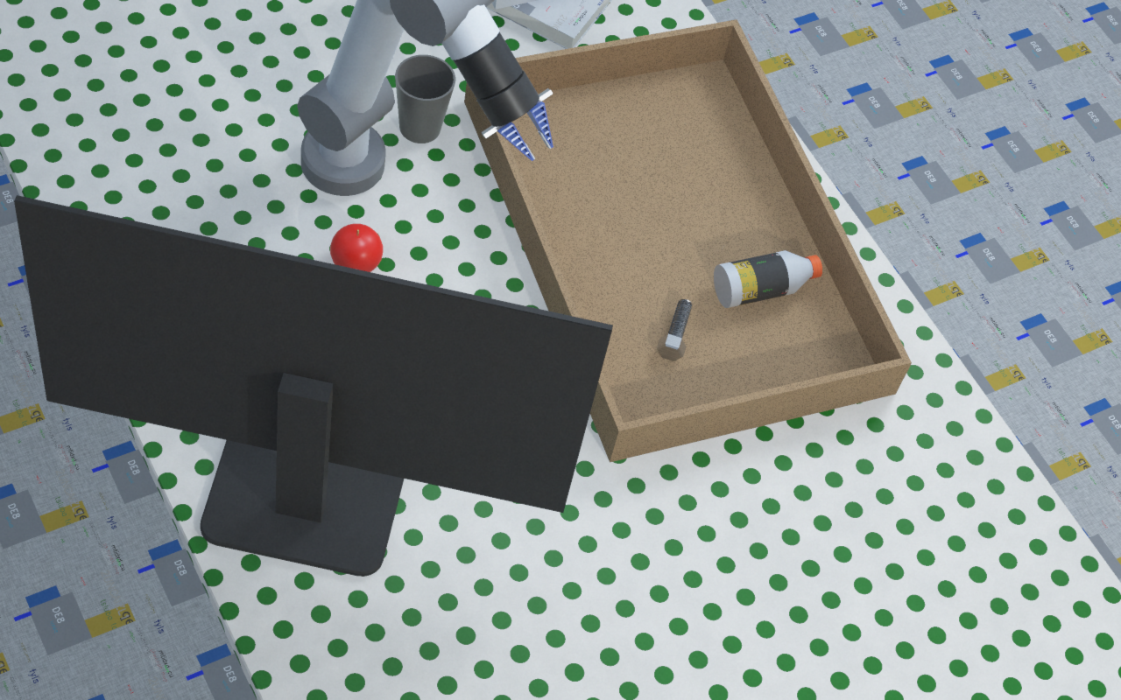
**Question:** What is the distance between the camera and the monitor at x=307, y=378? Report lengths in feet. A rough figure will do.
**Answer:** approx. 7 feet

**Question:** How far into the scene is the bolt at x=673, y=339, counting from the camera? Report lengths in feet. A rough figure will do.
**Answer:** approx. 8 feet

**Question:** is the spot at x=556, y=261 further away than 17 feet from cam
Answer yes or no.
**Answer:** no

